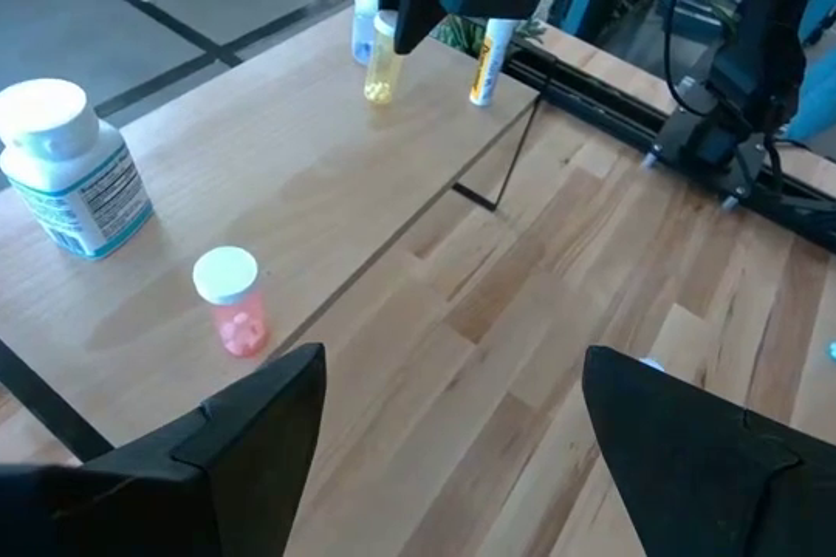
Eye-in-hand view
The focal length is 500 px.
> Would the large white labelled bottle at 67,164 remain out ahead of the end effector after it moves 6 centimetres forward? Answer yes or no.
Yes.
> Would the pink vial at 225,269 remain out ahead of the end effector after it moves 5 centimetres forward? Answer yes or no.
Yes.
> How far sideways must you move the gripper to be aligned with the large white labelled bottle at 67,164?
Left 0.18 metres.
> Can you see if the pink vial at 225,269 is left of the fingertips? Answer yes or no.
Yes.
